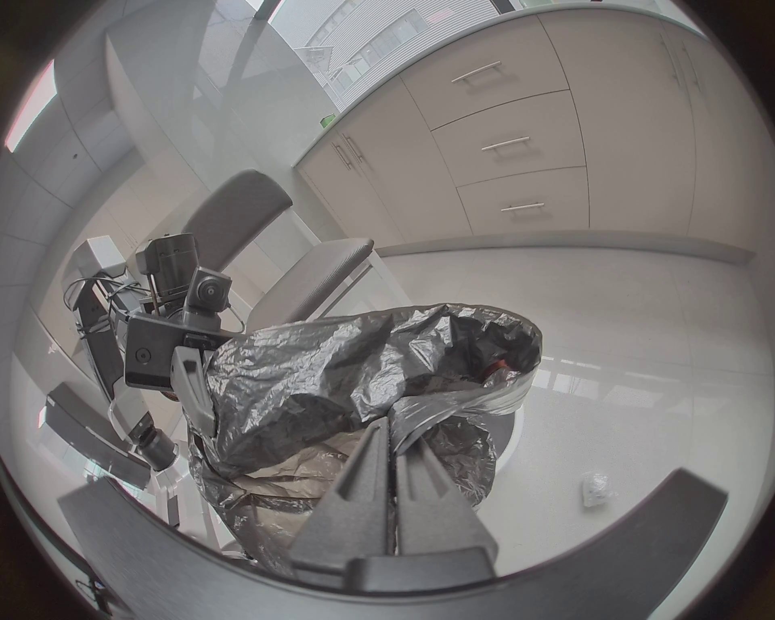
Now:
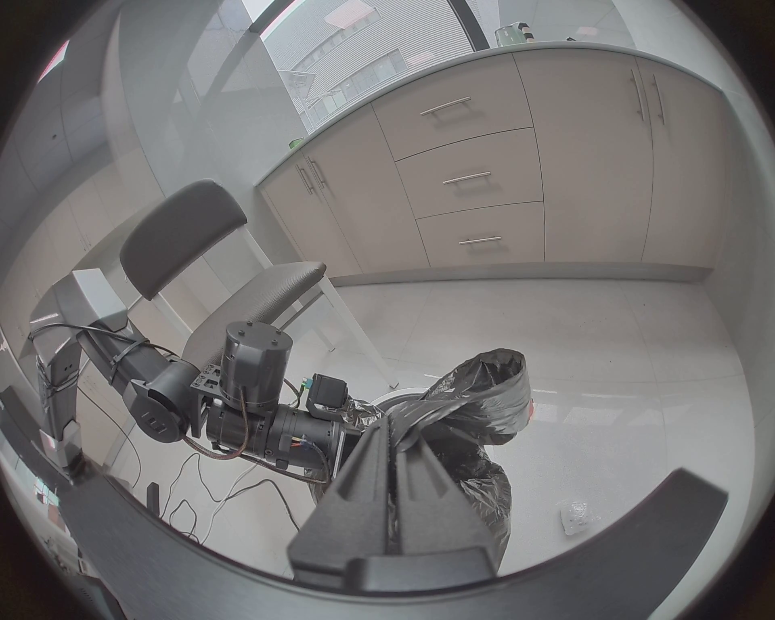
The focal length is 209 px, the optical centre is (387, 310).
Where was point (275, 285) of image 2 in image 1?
[328, 262]
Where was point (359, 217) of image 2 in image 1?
[399, 188]
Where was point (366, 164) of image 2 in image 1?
[402, 135]
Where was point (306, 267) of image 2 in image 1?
[355, 245]
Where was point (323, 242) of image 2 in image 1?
[365, 215]
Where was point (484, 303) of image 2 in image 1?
[527, 272]
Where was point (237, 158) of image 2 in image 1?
[271, 143]
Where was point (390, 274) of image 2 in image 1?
[433, 242]
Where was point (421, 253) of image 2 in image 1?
[463, 221]
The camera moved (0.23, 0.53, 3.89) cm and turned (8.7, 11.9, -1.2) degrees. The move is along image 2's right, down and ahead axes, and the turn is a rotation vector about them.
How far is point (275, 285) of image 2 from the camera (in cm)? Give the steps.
Match in image 1: (328, 262)
Lens distortion: too large to triangulate
Estimated depth ≈ 37.2 cm
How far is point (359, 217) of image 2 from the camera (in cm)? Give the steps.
Match in image 1: (399, 188)
Lens distortion: too large to triangulate
Estimated depth ≈ 84.9 cm
